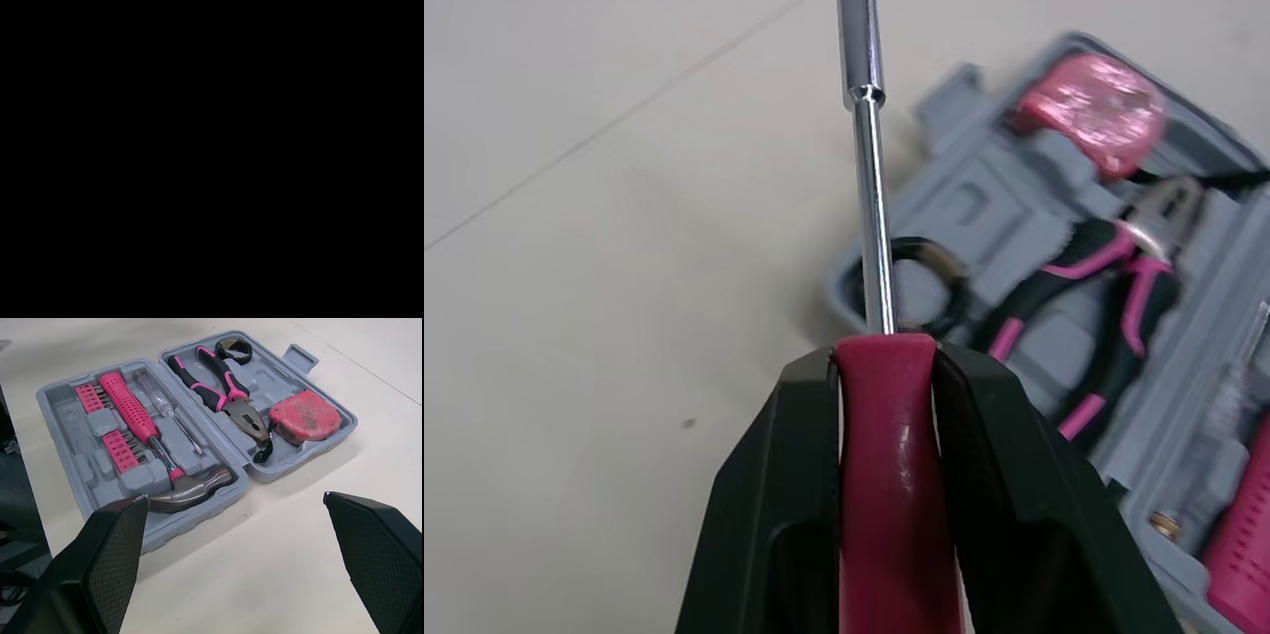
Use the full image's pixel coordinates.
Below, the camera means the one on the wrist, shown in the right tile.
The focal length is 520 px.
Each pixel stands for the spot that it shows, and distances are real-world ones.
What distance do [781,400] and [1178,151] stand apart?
10.22 inches

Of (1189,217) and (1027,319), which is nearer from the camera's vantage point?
(1027,319)

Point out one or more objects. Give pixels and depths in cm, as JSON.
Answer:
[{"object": "pink-handled screwdriver", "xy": [879, 435], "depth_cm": 8.2}]

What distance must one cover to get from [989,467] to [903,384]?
25 millimetres

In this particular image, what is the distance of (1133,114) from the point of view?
23.4 cm

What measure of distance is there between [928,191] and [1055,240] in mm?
56

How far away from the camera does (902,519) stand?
7.7 cm

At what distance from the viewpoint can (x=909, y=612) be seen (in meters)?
0.074

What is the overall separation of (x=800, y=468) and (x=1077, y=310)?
0.172m

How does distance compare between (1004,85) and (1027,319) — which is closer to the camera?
(1027,319)

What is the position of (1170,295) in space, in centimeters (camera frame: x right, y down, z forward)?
(12.9, -0.9, 20.5)

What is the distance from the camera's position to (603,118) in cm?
23.1

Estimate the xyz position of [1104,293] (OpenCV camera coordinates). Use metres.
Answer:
(0.104, -0.011, 0.209)

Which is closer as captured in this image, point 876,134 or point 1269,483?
point 876,134

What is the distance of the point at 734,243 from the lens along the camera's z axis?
0.684ft

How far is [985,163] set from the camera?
0.727 feet

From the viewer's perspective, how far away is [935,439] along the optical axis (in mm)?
83

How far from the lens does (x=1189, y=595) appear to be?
163mm
